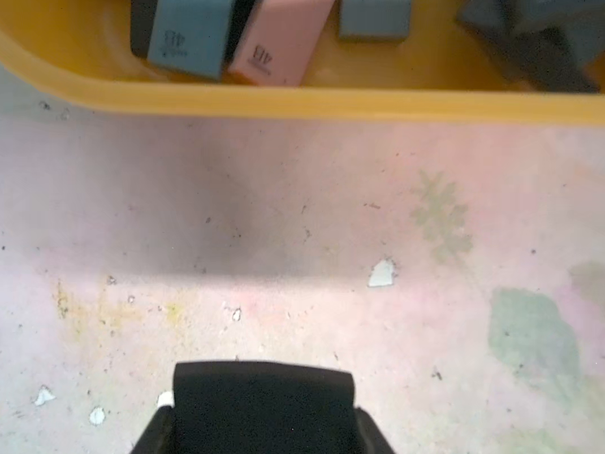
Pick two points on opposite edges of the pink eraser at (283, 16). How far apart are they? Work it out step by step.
Physical span ≈ 2.4 cm
Edges: (255, 4), (321, 32)
Span in the image = sqrt((321 - 255)^2 + (32 - 4)^2) = 72 px
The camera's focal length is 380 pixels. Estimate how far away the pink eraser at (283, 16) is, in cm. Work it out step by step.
Depth = focal length * physical span / span in the image = 380 * 2.4 / 72 = 12.7 cm
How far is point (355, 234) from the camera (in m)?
0.148
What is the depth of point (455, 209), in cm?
14.7
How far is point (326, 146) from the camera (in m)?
0.147
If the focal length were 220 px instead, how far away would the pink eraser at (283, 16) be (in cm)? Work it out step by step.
Depth = focal length * physical span / span in the image = 220 * 2.4 / 72 = 7.3 cm
